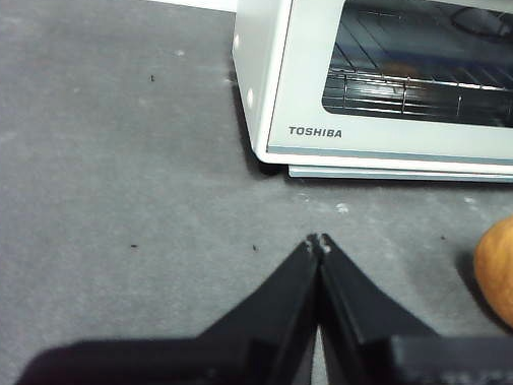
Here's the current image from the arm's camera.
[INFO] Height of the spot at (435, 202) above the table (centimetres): 0.0
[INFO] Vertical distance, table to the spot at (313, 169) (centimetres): 2.2
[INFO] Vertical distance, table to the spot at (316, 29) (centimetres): 12.9
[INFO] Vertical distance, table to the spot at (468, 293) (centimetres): 0.0
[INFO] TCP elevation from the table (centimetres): 12.5
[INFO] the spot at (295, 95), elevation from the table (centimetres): 8.1
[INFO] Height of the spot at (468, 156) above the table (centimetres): 4.0
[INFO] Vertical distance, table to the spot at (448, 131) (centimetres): 6.2
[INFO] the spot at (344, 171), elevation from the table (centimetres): 2.1
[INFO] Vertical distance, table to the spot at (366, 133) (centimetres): 5.5
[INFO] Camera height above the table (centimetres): 21.4
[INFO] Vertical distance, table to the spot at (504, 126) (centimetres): 7.0
